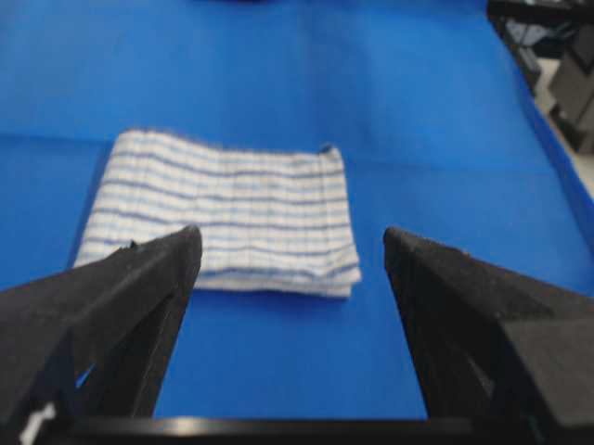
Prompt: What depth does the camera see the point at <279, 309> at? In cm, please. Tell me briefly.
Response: About 38.8 centimeters from the camera.

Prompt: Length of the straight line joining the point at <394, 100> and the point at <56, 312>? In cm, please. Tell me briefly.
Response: Around 52.0 centimeters.

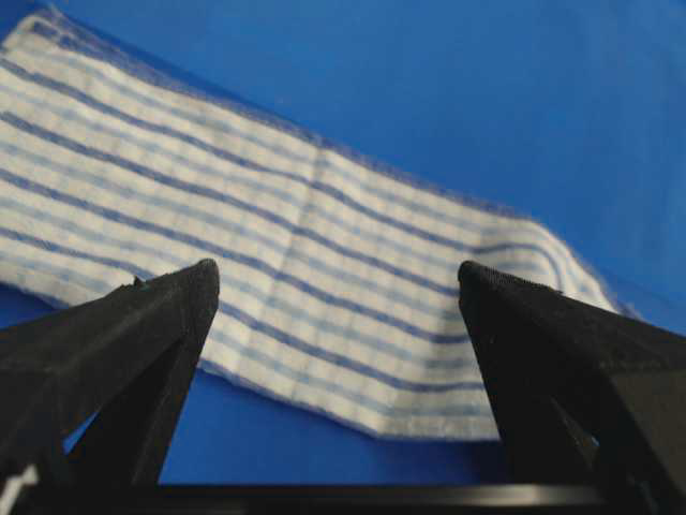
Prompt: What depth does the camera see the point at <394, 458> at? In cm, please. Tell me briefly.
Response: About 29.3 centimeters from the camera.

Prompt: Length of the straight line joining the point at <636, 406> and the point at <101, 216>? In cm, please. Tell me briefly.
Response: Around 26.2 centimeters.

